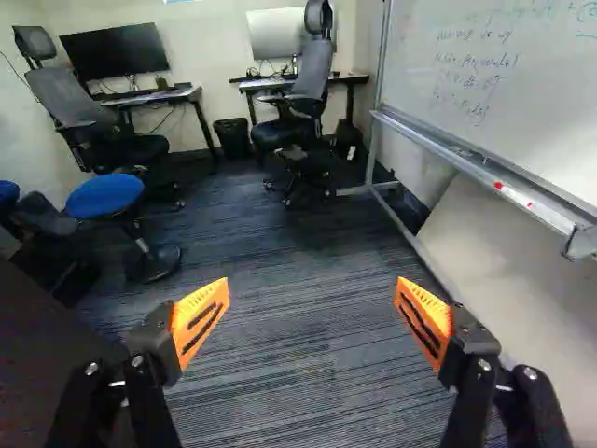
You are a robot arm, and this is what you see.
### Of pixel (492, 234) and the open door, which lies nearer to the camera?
not in frame

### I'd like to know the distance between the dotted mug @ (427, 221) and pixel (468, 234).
dotted mug not found

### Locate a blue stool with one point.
(105, 196)

